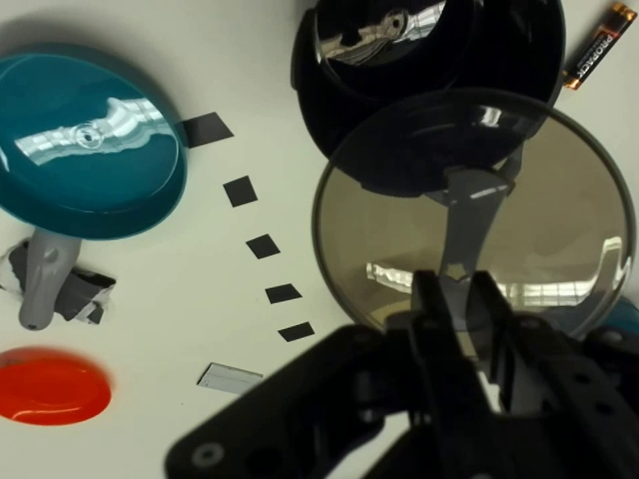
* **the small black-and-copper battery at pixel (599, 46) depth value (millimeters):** 263
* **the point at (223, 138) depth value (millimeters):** 300
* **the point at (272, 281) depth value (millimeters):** 384
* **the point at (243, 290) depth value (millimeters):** 388
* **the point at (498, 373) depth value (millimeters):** 130
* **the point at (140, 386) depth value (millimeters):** 458
